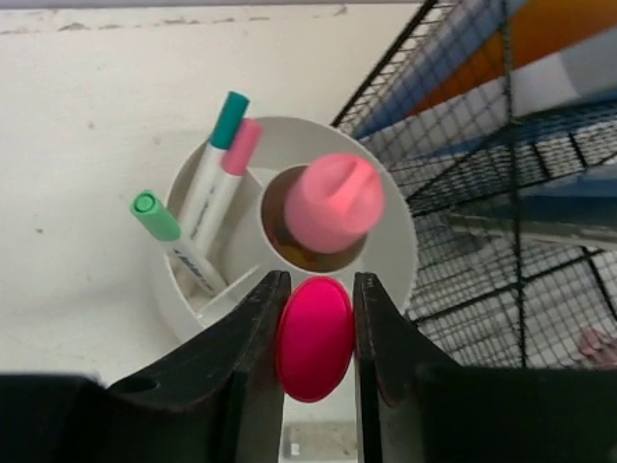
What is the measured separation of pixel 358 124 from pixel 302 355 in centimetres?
26.3

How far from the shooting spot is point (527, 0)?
0.262m

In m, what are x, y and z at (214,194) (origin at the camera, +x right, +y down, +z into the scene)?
(-0.050, -0.020, 0.292)

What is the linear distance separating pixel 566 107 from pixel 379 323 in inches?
8.05

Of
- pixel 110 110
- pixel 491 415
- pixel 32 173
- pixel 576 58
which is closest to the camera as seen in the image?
pixel 491 415

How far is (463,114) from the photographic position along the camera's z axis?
27.5 cm

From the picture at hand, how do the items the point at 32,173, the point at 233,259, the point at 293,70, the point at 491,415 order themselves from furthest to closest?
1. the point at 293,70
2. the point at 32,173
3. the point at 233,259
4. the point at 491,415

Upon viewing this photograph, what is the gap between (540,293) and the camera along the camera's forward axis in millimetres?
469

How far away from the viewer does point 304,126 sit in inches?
13.12

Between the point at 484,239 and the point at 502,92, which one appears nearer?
the point at 502,92

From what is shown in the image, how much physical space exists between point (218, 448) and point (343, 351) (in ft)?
0.183

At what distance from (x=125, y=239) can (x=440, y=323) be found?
0.784 ft

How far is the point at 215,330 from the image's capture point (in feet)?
0.336

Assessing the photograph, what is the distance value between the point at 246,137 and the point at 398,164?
10.1 centimetres

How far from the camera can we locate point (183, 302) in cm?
27.2

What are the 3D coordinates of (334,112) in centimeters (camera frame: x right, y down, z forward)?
(2.3, -10.0, 45.7)

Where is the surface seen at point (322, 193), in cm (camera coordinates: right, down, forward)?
(0.7, -1.7, 24.5)

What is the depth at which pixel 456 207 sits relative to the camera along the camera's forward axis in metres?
0.411

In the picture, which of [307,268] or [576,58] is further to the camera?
[307,268]

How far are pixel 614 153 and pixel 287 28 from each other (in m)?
0.312

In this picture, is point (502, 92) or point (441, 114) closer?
point (502, 92)

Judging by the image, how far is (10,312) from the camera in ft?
1.062

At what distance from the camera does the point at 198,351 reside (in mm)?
92
